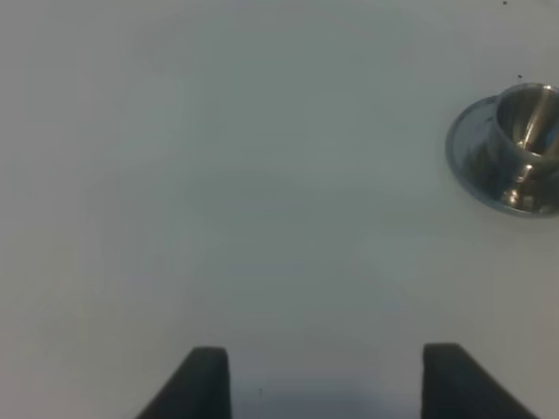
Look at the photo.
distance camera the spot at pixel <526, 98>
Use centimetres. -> Roughly 40.2 cm from the viewpoint.
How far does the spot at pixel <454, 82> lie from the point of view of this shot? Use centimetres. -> Depth: 46.5 cm.
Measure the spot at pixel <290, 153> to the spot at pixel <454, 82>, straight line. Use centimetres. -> roughly 12.4 cm
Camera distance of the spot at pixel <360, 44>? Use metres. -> Around 0.484 m.
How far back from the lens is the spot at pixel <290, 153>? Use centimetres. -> 43.0 cm.
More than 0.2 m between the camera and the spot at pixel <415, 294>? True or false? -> true
